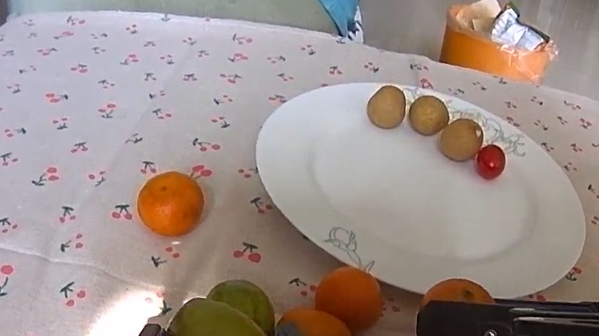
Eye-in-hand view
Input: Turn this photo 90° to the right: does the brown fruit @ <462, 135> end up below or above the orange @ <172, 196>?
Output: Below
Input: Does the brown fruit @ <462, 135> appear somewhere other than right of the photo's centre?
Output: No
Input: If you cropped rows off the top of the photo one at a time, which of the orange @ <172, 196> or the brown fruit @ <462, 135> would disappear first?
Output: The brown fruit
